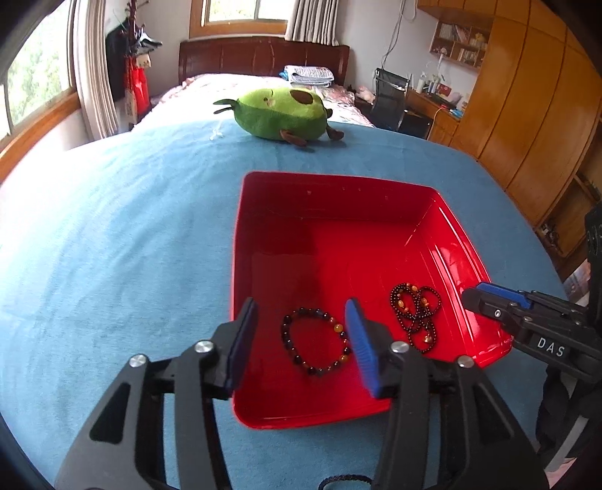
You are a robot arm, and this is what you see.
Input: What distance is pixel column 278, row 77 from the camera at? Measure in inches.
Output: 73.0 in.
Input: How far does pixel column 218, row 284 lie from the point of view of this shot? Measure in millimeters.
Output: 219 mm.
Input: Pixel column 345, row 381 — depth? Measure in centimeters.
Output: 17.6 cm.
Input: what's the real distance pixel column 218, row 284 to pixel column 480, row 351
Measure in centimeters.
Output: 29.3 cm.
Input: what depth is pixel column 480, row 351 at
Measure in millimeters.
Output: 180 mm.
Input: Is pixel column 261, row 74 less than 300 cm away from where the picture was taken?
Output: Yes.
